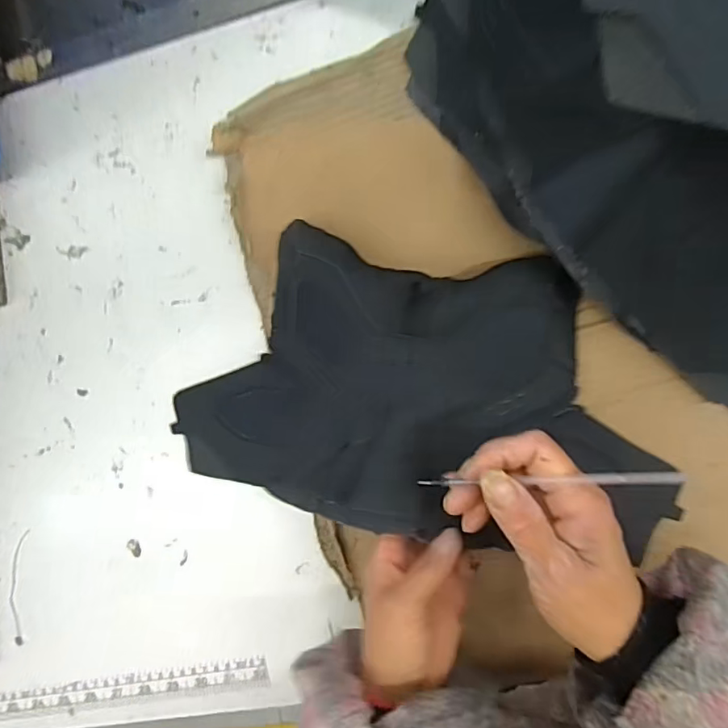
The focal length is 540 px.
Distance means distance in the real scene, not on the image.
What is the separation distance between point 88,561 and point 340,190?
36.7 centimetres

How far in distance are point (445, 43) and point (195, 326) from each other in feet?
0.908

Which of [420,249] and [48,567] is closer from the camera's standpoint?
[420,249]

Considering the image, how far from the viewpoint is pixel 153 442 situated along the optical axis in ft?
1.448

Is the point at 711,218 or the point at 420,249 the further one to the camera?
the point at 420,249

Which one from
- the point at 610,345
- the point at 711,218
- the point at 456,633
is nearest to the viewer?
the point at 711,218

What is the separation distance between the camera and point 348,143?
409 mm

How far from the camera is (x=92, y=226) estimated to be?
0.445m

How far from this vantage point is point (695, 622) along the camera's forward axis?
0.238 meters

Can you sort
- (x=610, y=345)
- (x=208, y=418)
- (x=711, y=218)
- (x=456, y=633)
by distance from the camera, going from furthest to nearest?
1. (x=208, y=418)
2. (x=610, y=345)
3. (x=456, y=633)
4. (x=711, y=218)

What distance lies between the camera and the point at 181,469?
43.8 cm

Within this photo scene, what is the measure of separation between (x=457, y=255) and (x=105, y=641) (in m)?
0.425

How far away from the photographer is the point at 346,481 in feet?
1.163

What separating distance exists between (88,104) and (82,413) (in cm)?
25.4

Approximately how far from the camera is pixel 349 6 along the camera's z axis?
16.09 inches

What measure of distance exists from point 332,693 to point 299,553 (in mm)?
132

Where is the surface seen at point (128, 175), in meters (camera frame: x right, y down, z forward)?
(-0.192, -0.154, 0.441)

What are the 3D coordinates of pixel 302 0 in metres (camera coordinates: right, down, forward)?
(-0.047, -0.279, 0.415)

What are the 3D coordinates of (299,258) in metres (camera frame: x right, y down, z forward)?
(-0.044, -0.072, 0.372)

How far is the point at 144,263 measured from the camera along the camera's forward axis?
0.438m

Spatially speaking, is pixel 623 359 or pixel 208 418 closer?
pixel 623 359

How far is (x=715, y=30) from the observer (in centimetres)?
21.7

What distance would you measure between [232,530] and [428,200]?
0.300 meters
